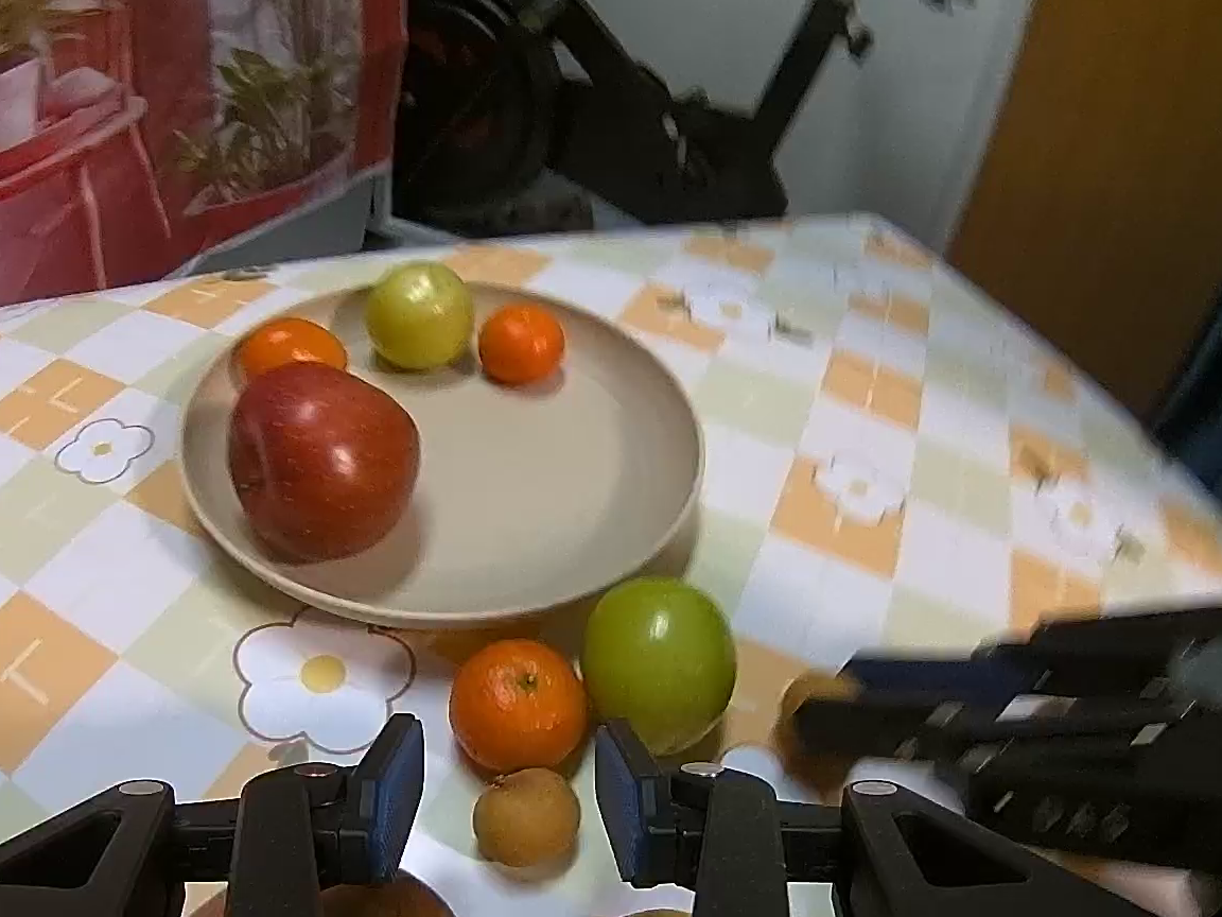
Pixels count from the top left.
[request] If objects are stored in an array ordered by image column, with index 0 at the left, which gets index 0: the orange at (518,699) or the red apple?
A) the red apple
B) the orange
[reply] A
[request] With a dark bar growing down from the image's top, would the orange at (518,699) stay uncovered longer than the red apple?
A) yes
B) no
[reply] A
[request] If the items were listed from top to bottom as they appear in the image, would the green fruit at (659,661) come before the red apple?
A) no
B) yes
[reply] A
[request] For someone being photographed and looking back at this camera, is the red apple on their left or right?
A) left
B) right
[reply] B
